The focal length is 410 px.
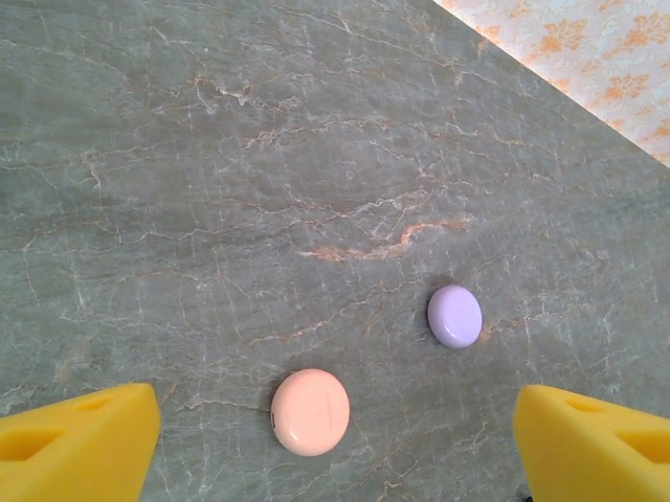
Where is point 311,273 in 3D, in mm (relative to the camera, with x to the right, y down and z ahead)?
(-13, 15, 283)

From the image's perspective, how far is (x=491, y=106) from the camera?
44.5cm

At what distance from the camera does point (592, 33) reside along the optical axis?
0.487m

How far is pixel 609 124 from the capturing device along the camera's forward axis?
63.0 centimetres

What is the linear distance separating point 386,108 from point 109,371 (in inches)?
11.42

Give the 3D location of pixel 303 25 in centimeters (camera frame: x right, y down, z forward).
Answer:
(-2.2, -18.4, 33.2)

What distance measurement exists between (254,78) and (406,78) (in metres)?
0.157

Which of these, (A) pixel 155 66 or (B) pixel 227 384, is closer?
(B) pixel 227 384

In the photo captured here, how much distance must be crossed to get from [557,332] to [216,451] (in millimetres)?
349

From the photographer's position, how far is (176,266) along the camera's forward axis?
0.239 m

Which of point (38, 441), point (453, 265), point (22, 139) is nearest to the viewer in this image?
point (38, 441)

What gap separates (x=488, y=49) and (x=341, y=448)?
0.449 m

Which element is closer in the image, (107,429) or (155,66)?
(107,429)

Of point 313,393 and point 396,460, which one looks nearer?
point 313,393

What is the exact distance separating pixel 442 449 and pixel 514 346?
125 mm

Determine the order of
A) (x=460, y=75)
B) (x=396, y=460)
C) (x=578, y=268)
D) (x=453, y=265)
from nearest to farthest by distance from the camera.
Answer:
(x=396, y=460)
(x=453, y=265)
(x=460, y=75)
(x=578, y=268)

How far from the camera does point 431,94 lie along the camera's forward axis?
1.302 ft

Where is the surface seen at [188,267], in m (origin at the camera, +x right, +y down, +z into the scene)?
(-0.083, 0.009, 0.243)

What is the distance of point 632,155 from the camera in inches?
24.02

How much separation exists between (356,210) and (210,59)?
0.148m

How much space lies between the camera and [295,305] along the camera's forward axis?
0.272 meters

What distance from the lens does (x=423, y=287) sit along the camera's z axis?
334 mm

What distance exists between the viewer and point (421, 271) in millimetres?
336
